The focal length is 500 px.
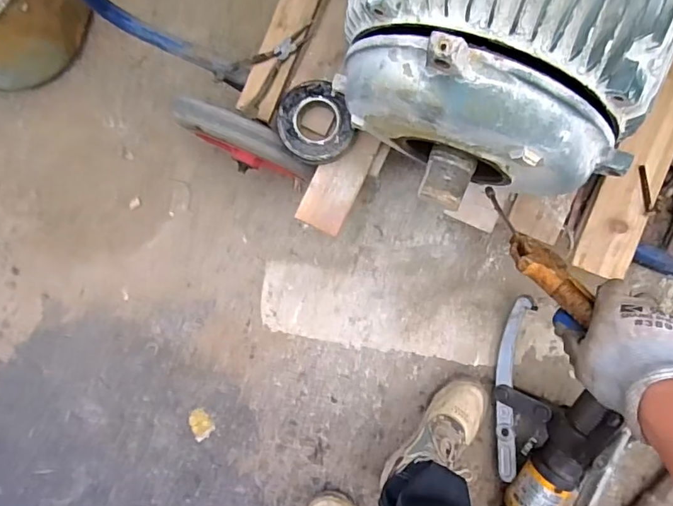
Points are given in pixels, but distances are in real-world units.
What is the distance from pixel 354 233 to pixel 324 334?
0.22 m

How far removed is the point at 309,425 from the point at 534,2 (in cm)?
89.6

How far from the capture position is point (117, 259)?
1.14m

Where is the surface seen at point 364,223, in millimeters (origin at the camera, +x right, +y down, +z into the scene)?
(60, -61, 1045)

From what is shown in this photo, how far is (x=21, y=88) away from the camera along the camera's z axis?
3.456ft

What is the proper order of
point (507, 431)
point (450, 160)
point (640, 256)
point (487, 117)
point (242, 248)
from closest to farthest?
1. point (487, 117)
2. point (450, 160)
3. point (640, 256)
4. point (507, 431)
5. point (242, 248)

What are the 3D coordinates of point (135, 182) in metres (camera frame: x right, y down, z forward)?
(-0.431, -0.150, 1.121)

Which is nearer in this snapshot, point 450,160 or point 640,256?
point 450,160

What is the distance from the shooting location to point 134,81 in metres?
1.05

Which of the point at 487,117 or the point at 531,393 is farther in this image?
the point at 531,393

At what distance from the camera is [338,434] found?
1.05 metres

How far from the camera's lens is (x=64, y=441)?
1.13 m

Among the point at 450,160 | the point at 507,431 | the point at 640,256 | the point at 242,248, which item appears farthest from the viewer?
the point at 242,248

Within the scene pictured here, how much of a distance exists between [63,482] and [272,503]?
47.0 centimetres

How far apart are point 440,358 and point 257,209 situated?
1.628 feet

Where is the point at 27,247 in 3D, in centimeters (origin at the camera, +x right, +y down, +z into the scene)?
(-70.3, -1.2, 119.7)

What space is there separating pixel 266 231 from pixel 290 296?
0.482ft

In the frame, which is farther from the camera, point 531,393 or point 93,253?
point 93,253

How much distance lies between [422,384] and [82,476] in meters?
0.77

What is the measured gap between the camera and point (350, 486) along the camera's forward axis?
103.3 centimetres

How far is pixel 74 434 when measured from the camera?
3.717 feet

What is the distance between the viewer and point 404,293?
1040 mm

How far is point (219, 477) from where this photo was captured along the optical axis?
1.08m
